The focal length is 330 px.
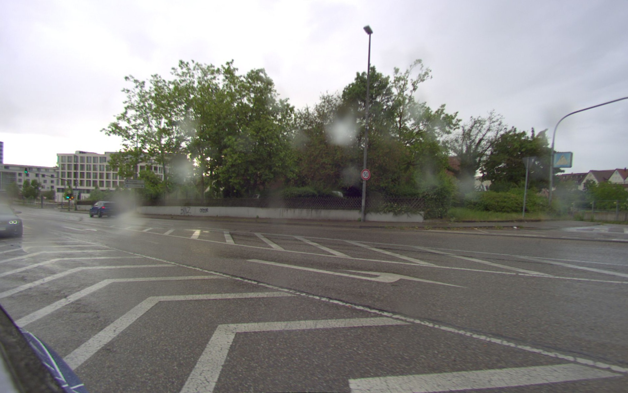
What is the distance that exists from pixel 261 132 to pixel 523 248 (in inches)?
777

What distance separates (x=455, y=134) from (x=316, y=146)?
9939 millimetres

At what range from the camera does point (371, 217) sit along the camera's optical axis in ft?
59.6

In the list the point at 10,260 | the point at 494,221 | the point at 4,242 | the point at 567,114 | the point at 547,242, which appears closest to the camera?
the point at 10,260

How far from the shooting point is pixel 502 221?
15985 mm

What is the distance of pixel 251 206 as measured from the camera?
81.5 ft

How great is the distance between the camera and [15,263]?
315 inches

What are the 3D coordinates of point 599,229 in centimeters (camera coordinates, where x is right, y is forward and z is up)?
(1217, 1367, -139)

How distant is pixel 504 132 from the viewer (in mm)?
24908

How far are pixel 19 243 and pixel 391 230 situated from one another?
48.2ft

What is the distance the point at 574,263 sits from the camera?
22.4ft

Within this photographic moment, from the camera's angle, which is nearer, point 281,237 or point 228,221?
point 281,237

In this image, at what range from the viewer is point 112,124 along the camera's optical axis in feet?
114

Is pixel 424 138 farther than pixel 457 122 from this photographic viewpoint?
Yes

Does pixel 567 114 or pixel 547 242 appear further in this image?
pixel 567 114

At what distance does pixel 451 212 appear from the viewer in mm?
16868

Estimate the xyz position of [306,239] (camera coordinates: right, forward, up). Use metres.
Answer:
(-0.09, 12.19, -1.60)

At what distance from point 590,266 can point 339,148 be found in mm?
13817

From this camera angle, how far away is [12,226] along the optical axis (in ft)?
46.9

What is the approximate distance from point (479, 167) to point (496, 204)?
6016 millimetres

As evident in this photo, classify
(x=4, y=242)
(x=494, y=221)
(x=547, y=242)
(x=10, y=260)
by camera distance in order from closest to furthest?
(x=10, y=260)
(x=547, y=242)
(x=4, y=242)
(x=494, y=221)

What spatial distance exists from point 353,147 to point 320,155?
85.6 inches

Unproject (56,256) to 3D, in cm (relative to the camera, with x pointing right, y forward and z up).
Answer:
(-700, 905, -165)
